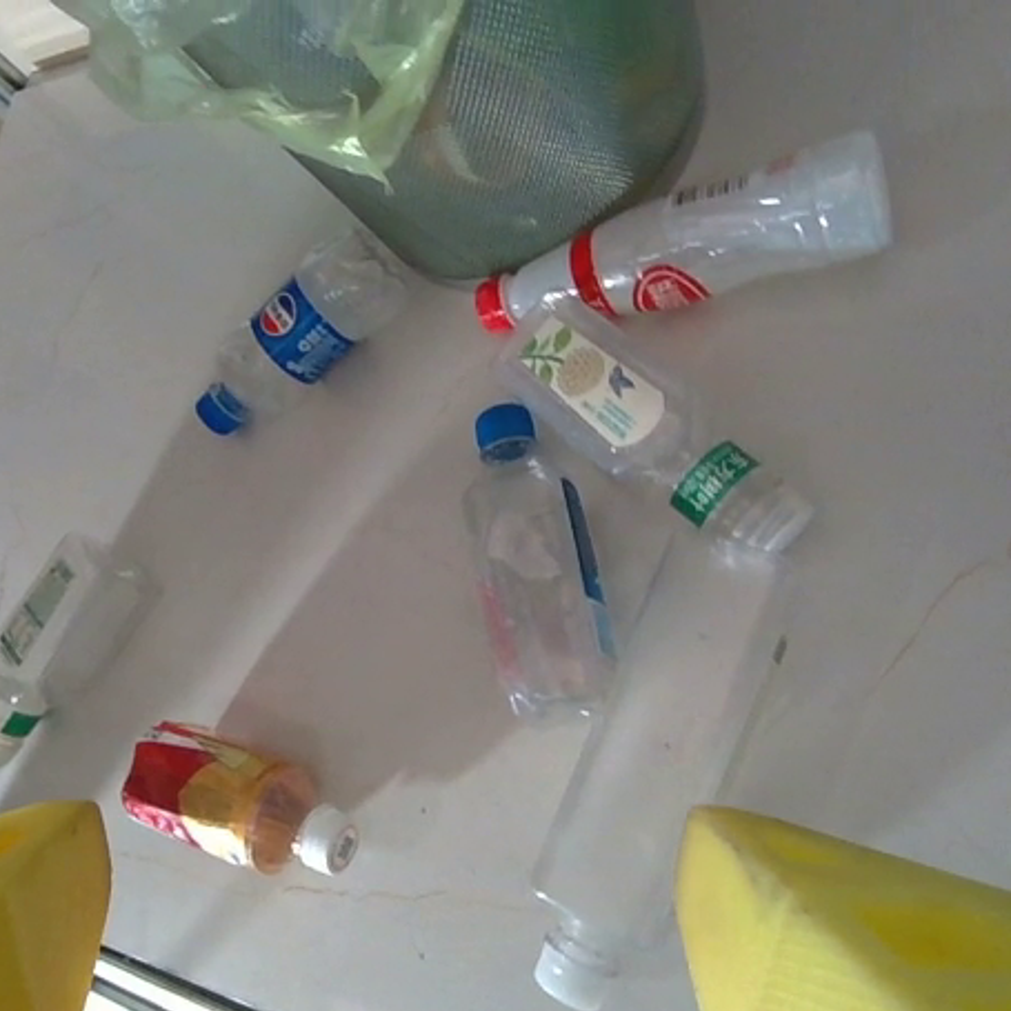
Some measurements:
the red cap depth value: 48.9cm
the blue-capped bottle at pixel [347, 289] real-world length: 15.9cm
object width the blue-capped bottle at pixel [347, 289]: 5.3cm
